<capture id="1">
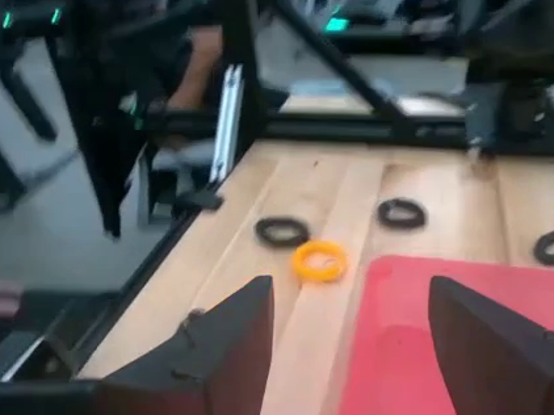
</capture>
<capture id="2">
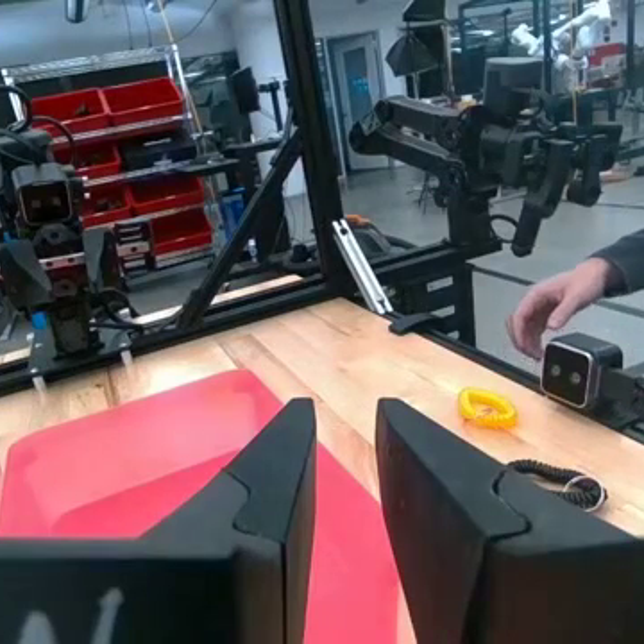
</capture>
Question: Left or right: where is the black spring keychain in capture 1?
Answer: right

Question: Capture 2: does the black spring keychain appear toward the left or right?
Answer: right

